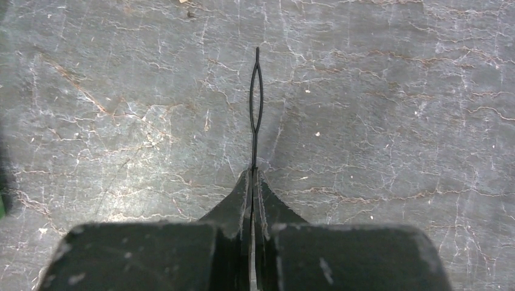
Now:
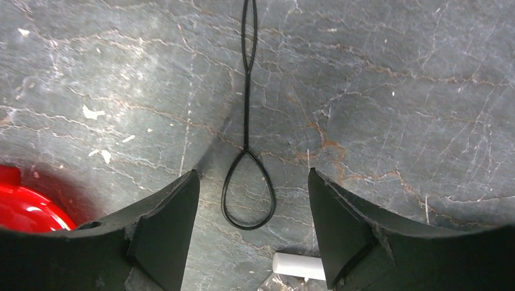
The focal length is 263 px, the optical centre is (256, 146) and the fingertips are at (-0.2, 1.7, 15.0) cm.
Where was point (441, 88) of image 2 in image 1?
[413, 204]
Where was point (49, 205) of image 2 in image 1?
out of view
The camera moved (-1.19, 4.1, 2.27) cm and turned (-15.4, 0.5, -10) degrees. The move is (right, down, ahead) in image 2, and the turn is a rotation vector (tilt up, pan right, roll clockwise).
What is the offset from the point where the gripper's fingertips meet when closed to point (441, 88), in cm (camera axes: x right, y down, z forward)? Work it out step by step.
Match in image 1: (413, 204)
Lens distortion: small
With the camera's turn undone = (413, 204) rotated by (15.4, -0.5, 10) degrees = (399, 158)
Shift in y = 158 - 88 = 70 px
Pixels from centre = 158 - 146 = 12 px
Depth = (focal length × move down - pixels from centre × move ahead) / shift = (263 × 4.1 - 12 × 2.27) / 70 = (1078.3 - 27.24) / 70 = 1051.06 / 70 = 15.0 cm
Right of the camera = (x - centre x) × depth / focal length = (441 - 256) × 15.0 / 263 = 10.6 cm
Down from the camera = (y - centre y) × depth / focal length = (88 - 146) × 15.0 / 263 = -3.3 cm
Offset = (right, down, depth) - fingertips = (10.6, -3.3, 15.0) - (-0.2, 1.7, 15.0) = (10.8, -5.0, 0.0) cm
Between the fingers? no
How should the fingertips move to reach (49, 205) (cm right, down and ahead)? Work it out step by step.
Match in image 1: out of view, so can't triangulate
Depth by eye ≈ 14.0 cm
Right of the camera = (x - centre x) × depth / focal length = (49 - 256) × 14.0 / 263 = -11.0 cm
Down from the camera = (y - centre y) × depth / focal length = (205 - 146) × 14.0 / 263 = 3.1 cm
Offset = (right, down, depth) - fingertips = (-11.0, 3.1, 14.0) - (-0.2, 1.7, 15.0) = (-10.8, 1.4, -1.0) cm
Between the fingers? no
